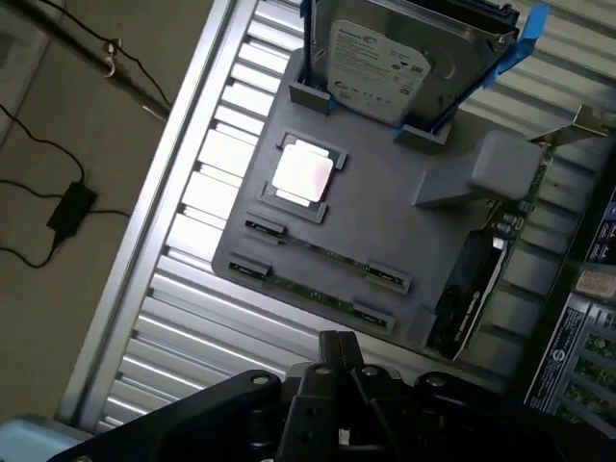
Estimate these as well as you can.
- depth of pixel x=61, y=204
A. 0.513 metres B. 0.782 metres C. 1.192 metres
- C.
- Distance of the grey holder at pixel x=385, y=222 from the lens?
A. 0.602 metres B. 1.122 metres C. 2.093 metres D. 0.323 metres
- D.
- Next: depth of pixel x=249, y=316 minus depth of pixel x=322, y=372.
A. 0.380 metres B. 0.225 metres C. 0.079 metres D. 0.133 metres
- B.
